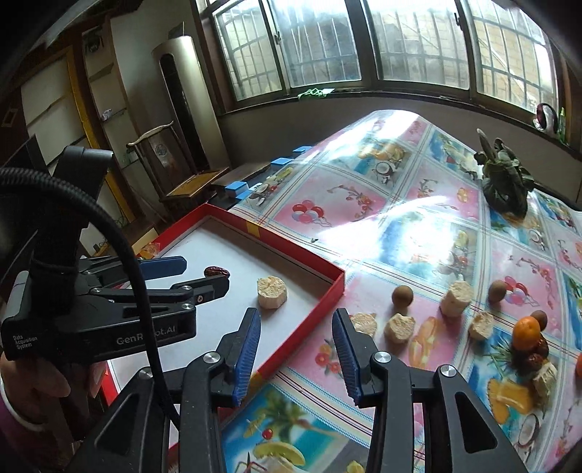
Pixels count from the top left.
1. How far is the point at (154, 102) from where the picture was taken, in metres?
approx. 1.230 metres
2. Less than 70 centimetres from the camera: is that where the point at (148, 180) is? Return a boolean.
false
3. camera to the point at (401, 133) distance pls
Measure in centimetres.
approx. 37.1 centimetres
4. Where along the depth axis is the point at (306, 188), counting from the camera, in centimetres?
approx. 33.8 centimetres
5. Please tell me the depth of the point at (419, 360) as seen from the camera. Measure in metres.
approx. 0.152 metres
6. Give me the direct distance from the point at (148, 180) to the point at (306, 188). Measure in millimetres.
approx. 1766 millimetres
